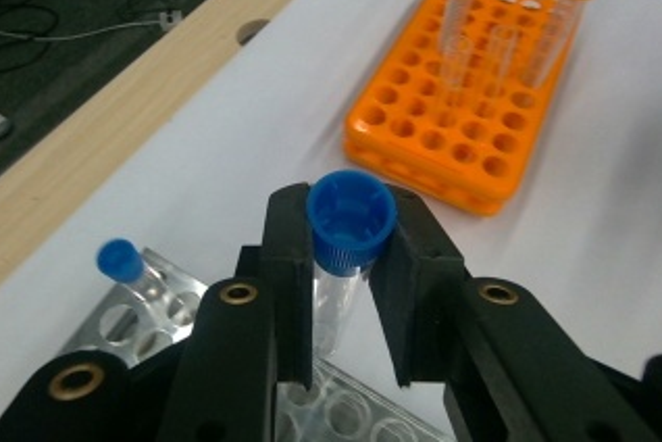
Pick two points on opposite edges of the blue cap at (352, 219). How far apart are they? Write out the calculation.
Physical size ≈ 2.1 cm
Edges: (344, 172), (362, 268)
Size in pixels = √((362 - 344)² + (268 - 172)²) = 98 px
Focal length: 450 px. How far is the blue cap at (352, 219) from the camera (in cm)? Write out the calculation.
Depth = focal length × physical size / size in pixels = 450 × 2.1 / 98 = 9.6 cm
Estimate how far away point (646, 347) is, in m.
0.287
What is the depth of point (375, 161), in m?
0.339
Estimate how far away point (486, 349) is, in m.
0.060
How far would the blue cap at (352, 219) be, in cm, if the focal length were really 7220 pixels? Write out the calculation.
Depth = focal length × physical size / size in pixels = 7220 × 2.1 / 98 = 154.7 cm
